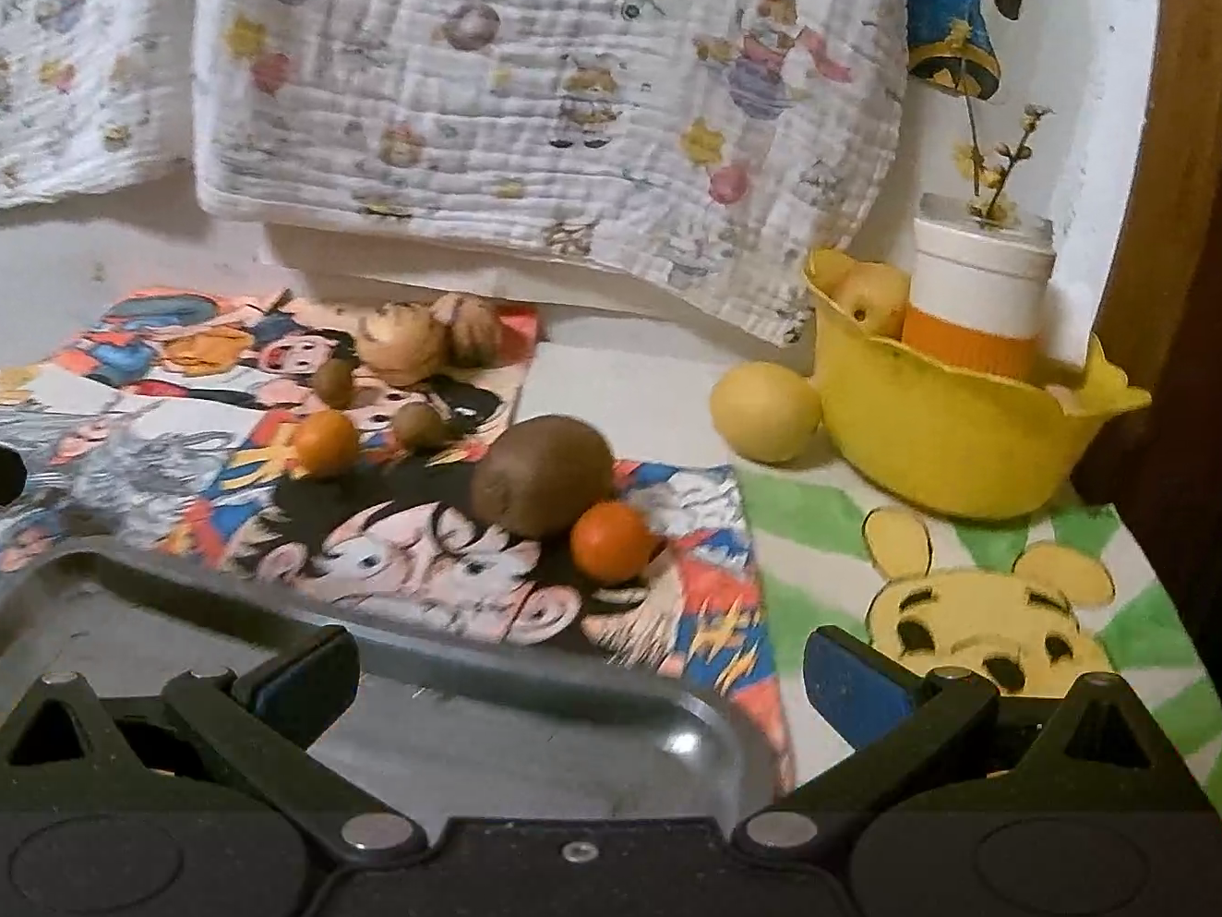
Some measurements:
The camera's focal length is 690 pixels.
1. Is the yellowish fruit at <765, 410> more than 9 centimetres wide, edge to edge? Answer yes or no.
No
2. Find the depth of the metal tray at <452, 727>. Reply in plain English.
The metal tray at <452, 727> sits 21.3 centimetres from the camera.
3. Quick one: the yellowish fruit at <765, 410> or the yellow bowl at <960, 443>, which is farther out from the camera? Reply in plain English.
Between the yellowish fruit at <765, 410> and the yellow bowl at <960, 443>, the one that lies farther from the camera is the yellowish fruit.
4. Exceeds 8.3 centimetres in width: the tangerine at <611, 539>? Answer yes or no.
No
